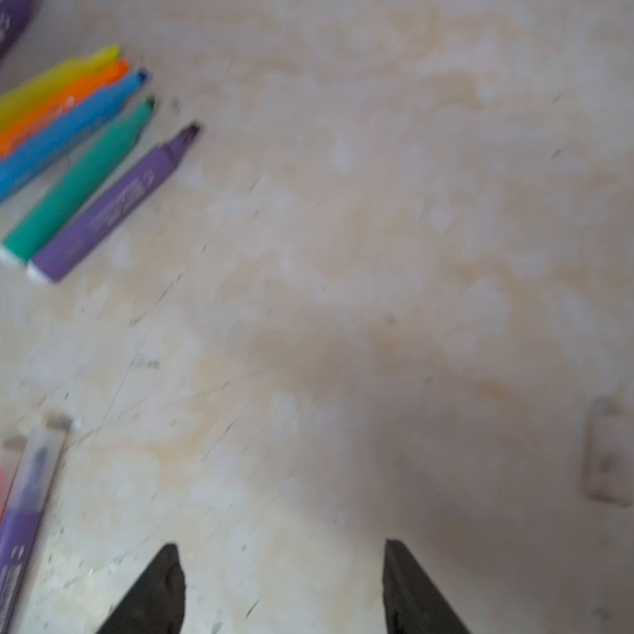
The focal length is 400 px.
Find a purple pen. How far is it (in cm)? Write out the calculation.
Pixel: (136, 184)
Opposite edges: (34, 280), (199, 125)
Apparent span = sqrt((199 - 34)^2 + (280 - 125)^2) = 226 px
True span: about 12.6 cm
Depth = focal length * true span / apparent span = 400 * 12.6 / 226 = 22.3 cm
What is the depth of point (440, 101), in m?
0.236
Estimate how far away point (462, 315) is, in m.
0.205
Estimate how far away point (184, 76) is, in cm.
25.4
